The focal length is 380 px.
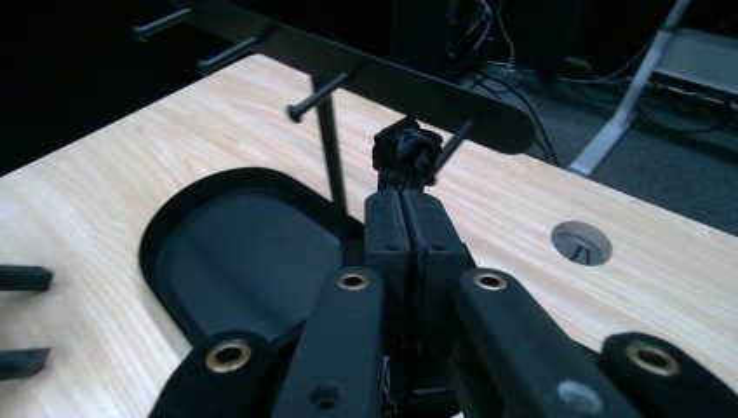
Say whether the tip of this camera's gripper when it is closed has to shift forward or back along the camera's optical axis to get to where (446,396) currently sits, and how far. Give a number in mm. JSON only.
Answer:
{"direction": "back", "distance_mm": 24}

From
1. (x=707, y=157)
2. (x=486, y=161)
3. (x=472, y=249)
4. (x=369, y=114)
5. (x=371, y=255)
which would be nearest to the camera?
(x=371, y=255)

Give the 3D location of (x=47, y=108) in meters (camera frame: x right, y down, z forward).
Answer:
(-0.575, -0.179, 0.673)

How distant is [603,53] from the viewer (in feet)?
5.41

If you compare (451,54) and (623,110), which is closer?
(623,110)

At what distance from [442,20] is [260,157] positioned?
1220 millimetres

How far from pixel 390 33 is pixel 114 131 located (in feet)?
3.52

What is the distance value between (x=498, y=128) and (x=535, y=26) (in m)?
1.62

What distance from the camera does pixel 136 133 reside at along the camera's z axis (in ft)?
1.59

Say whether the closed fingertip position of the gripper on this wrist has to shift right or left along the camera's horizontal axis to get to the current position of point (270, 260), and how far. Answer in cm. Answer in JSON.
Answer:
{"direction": "left", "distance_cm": 9.5}

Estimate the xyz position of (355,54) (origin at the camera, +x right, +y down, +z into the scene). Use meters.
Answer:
(-0.006, -0.070, 0.173)

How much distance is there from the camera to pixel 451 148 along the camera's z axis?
14.3 centimetres

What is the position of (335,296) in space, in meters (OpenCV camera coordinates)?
(-0.006, 0.016, 0.068)

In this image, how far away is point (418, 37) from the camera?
1.41m

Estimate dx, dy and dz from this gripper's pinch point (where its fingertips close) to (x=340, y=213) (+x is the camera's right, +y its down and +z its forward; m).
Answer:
(-0.031, -0.003, 0.187)

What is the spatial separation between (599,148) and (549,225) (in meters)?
1.25

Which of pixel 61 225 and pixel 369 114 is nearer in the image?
pixel 61 225

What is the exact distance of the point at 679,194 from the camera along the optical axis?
124.2cm

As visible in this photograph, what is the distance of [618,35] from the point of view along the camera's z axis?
5.124ft

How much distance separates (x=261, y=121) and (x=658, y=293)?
0.45 m

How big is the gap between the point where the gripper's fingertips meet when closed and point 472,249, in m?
0.24

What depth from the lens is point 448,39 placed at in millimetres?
1605

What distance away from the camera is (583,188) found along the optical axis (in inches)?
14.80

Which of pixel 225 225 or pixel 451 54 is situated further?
pixel 451 54

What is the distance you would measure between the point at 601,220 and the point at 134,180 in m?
0.48

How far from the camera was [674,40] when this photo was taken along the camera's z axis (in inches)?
48.61

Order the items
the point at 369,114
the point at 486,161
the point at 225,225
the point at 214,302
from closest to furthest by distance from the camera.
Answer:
the point at 214,302 → the point at 225,225 → the point at 486,161 → the point at 369,114
